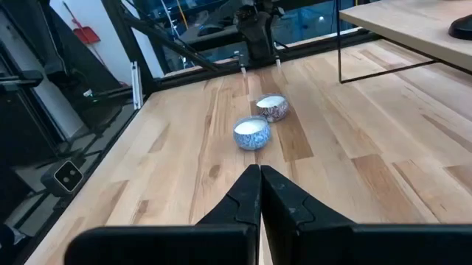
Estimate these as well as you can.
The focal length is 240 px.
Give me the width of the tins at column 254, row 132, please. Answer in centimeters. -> about 6.1 centimeters
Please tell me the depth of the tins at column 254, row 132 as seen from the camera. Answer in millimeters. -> about 382 millimeters
